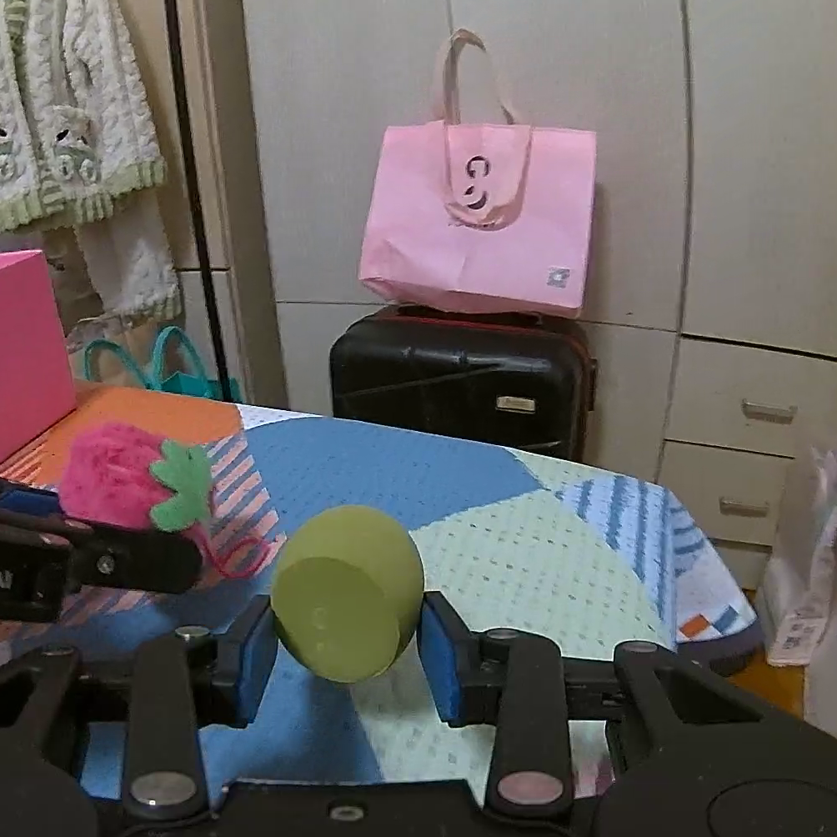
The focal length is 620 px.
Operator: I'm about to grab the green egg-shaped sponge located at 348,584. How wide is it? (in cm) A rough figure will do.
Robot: Just about 3 cm.
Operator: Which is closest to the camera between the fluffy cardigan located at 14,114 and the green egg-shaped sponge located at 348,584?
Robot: Should be the green egg-shaped sponge.
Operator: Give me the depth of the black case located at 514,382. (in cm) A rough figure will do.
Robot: Approximately 77 cm.
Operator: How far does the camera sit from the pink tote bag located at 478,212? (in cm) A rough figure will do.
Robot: Somewhere near 78 cm.
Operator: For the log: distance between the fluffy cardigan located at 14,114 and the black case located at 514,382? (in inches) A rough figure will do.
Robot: About 37 in, straight-line.
